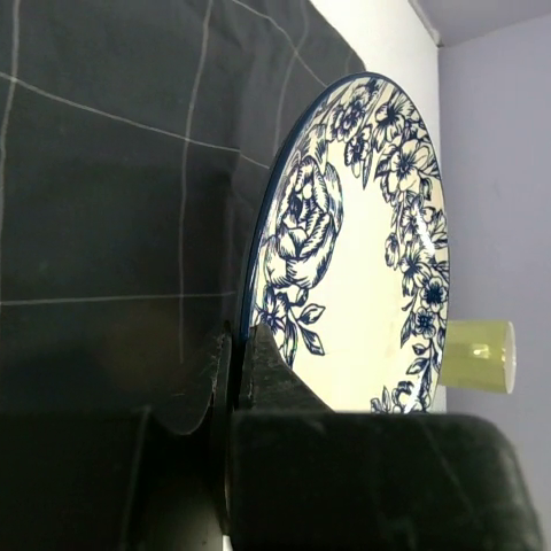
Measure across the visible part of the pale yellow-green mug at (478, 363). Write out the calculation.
True span ≈ 7.8 cm
Opposite edges: (475, 388), (484, 320)
Span in the image = sqrt((484 - 475)^2 + (388 - 320)^2) = 69 px
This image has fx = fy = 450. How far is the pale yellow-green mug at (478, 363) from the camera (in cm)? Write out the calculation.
Distance from the camera = focal length * true span / span in the image = 450 * 7.8 / 69 = 50.9 cm
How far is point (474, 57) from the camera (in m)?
0.75
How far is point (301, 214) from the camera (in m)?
0.18
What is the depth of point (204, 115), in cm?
26.3
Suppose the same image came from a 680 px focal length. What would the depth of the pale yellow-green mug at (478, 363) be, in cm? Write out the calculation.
Distance from the camera = focal length * true span / span in the image = 680 * 7.8 / 69 = 76.9 cm
